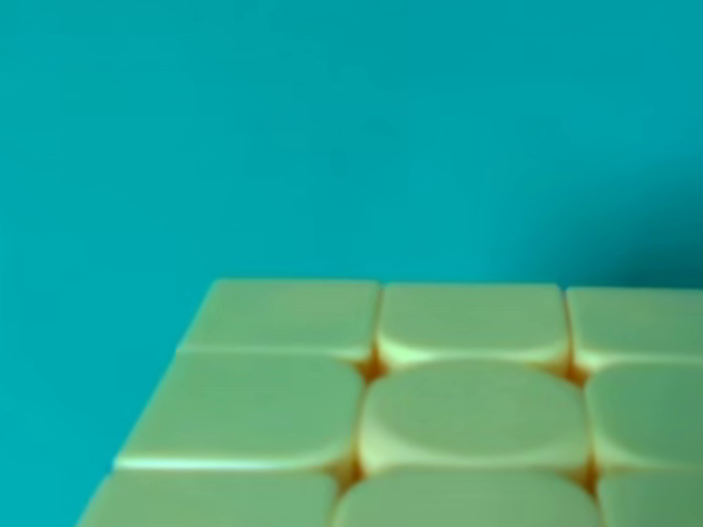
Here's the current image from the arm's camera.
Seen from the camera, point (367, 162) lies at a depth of 28 centimeters.
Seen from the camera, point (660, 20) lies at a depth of 27 centimeters.
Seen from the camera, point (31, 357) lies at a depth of 29 centimeters.
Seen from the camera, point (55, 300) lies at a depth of 29 centimeters.
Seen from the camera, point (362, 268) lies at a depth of 28 centimeters.
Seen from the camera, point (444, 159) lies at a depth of 28 centimeters.
